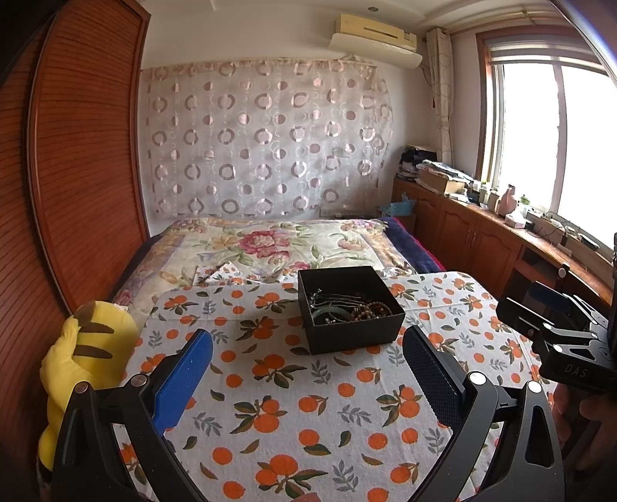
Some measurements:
In camera coordinates, pixel <152, 389> has a depth of 0.06m.
In camera coordinates, pixel <410, 165> has a depth of 2.01m.
Out of pixel <231, 91> and pixel <289, 445>, closest to the camera is pixel <289, 445>.
As the crow flies, pixel <377, 111> to pixel <289, 445> is 2.40m.
Straight-line distance, pixel <152, 389> to pixel <231, 91>: 2.21m.
The Euclidean distance from pixel <188, 92> to pixel <410, 165> measures 2.16m.
The picture puts pixel <188, 92> at a depth of 1.47m.
